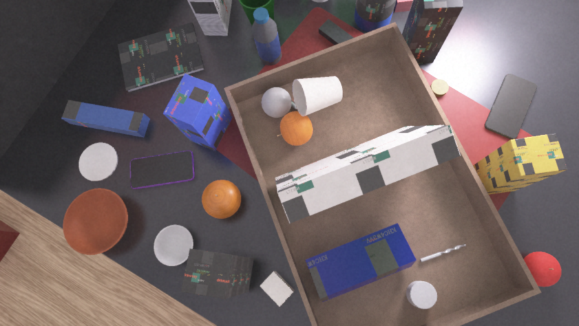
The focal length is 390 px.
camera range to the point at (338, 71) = 36 in.
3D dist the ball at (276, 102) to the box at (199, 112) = 7 in.
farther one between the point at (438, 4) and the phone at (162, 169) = The phone at (162, 169).
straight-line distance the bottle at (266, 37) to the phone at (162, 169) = 15 in.
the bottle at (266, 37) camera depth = 32 in.
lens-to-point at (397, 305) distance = 30 in.
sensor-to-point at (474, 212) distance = 32 in.
